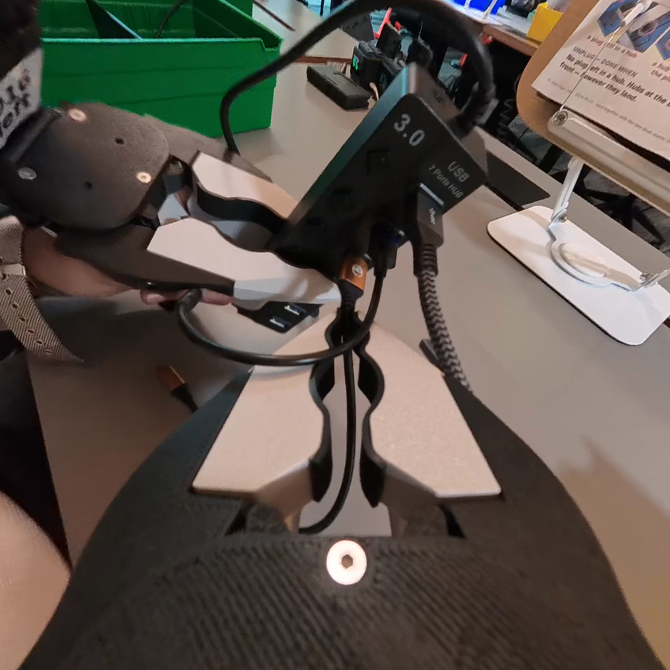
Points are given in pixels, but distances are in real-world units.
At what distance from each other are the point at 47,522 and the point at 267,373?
0.825ft

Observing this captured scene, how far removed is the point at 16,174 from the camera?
0.465 feet

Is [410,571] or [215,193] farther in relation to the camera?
[215,193]

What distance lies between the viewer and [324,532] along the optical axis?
0.194 m

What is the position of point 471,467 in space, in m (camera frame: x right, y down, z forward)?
(0.029, 0.028, 0.067)

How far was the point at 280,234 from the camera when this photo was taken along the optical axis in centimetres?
17.8

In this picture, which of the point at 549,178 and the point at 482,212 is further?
the point at 549,178

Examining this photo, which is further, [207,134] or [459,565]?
[207,134]

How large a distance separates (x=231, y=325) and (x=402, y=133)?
7.95 inches

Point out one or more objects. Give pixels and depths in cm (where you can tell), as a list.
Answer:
- orange plug (353, 274): 15.8 cm
- thin black cable (349, 413)
- loose plug (173, 380): 23.2 cm
- green bin (156, 69): 34.2 cm

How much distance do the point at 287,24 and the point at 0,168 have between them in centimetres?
94.1

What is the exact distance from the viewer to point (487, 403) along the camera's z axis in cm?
26.7

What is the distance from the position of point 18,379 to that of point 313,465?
359mm

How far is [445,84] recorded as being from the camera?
238.1cm

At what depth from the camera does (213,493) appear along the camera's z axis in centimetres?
6.4

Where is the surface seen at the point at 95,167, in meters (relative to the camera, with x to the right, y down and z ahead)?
(-0.108, -0.075, 0.153)

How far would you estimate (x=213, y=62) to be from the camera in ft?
1.218

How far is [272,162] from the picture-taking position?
0.430m
